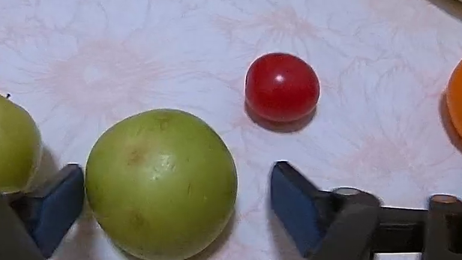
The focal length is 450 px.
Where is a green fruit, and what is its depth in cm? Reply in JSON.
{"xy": [161, 184], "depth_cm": 12.5}
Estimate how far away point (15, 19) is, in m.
0.233
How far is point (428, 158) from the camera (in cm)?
18.5
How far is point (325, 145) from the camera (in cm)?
19.0
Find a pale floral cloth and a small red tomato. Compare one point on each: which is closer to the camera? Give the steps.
Pale floral cloth: at (119, 25), depth: about 23.4 cm
Small red tomato: at (282, 95), depth: about 18.4 cm
Comparison: 18.4 < 23.4
Closer to the camera: small red tomato
